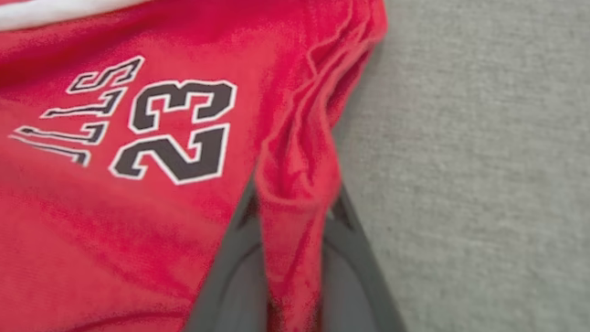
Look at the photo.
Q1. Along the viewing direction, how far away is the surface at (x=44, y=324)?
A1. Roughly 3.7 in from the viewpoint.

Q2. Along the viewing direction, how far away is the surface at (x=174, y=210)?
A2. Roughly 4.0 in from the viewpoint.

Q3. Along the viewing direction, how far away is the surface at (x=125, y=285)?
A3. Roughly 3.8 in from the viewpoint.

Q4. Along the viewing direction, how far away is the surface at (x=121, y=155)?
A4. Roughly 4.6 in from the viewpoint.

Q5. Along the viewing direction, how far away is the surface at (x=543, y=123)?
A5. Roughly 4.9 in from the viewpoint.

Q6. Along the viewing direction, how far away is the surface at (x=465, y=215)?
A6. Roughly 4.4 in from the viewpoint.

